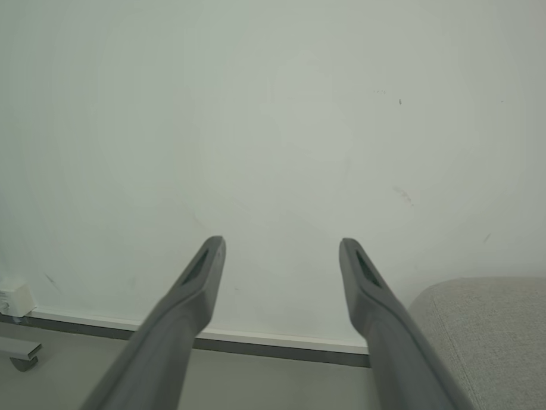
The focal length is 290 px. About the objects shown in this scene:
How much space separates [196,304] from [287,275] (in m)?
0.574

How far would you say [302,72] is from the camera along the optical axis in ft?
1.681

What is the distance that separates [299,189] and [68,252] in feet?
2.044

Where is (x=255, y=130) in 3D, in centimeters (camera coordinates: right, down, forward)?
(-3.3, -13.9, 55.9)

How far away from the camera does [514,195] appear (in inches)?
19.42

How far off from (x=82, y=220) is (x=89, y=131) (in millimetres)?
218

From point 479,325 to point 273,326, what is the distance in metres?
0.467

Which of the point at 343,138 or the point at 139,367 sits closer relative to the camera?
the point at 139,367

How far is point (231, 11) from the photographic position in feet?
1.672

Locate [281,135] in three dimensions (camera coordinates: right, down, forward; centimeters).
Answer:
(1.5, -12.8, 55.2)

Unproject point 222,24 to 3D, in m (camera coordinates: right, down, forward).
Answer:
(-0.086, -0.307, 0.518)

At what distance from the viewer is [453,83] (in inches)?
18.37

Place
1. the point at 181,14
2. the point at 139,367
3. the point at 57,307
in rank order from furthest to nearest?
1. the point at 57,307
2. the point at 181,14
3. the point at 139,367

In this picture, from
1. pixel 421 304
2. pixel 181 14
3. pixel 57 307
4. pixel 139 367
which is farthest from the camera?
pixel 57 307

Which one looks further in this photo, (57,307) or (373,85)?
(57,307)

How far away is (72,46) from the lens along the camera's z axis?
0.587 metres

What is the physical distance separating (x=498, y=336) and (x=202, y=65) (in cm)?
60.6

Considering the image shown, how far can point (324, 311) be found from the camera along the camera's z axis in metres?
0.650

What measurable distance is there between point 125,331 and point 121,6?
751mm

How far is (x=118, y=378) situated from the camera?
0.058m

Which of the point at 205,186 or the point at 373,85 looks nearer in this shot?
the point at 373,85

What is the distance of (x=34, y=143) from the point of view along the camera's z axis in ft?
2.208

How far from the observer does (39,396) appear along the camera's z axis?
63.8 centimetres
